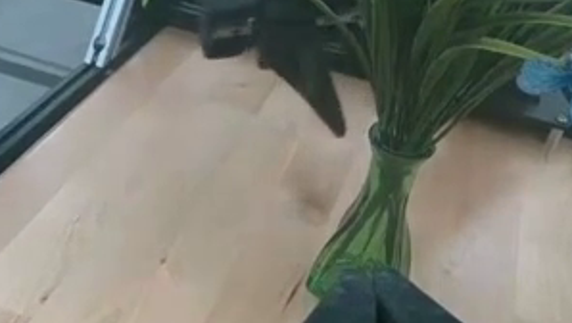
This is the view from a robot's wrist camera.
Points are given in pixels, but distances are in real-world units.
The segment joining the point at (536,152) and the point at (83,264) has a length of 398 mm.
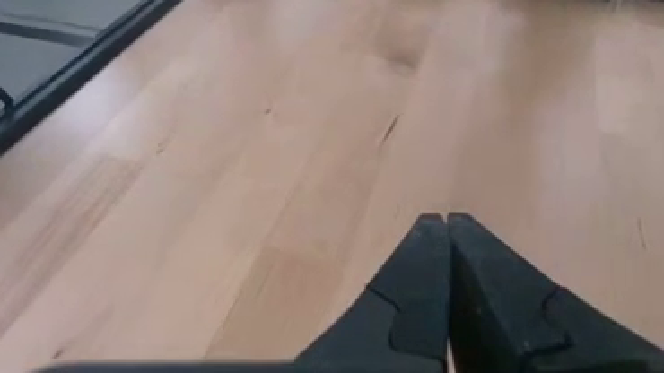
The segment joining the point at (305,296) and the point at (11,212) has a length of 179 mm.
